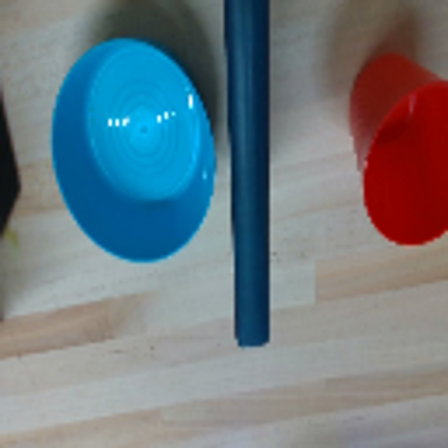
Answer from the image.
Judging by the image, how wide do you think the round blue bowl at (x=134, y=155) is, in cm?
about 11.6 cm

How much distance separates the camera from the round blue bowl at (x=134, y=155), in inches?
about 13.5 in

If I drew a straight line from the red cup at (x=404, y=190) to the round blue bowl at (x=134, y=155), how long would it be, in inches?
about 8.0 in

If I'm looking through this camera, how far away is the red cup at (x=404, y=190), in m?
about 0.304 m

